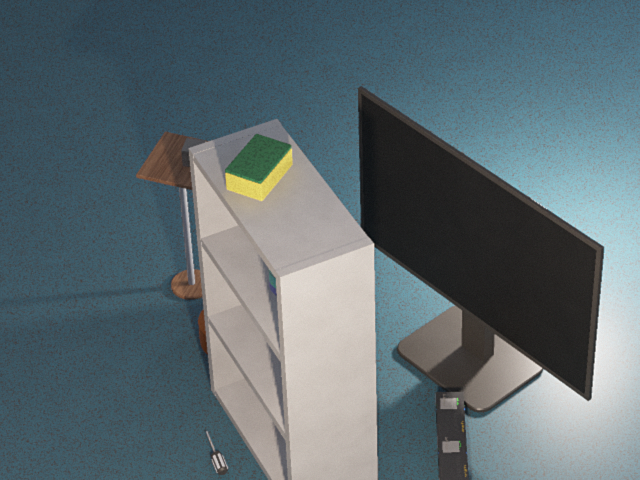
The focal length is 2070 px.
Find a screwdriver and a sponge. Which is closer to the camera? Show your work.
Screwdriver: at (218, 460), depth ≈ 342.3 cm
Sponge: at (258, 167), depth ≈ 310.2 cm
Comparison: 310.2 < 342.3
Closer to the camera: sponge
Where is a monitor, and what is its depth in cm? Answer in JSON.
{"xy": [478, 264], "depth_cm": 343.0}
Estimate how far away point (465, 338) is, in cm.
359.3
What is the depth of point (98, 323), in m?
3.70
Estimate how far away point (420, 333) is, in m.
3.64
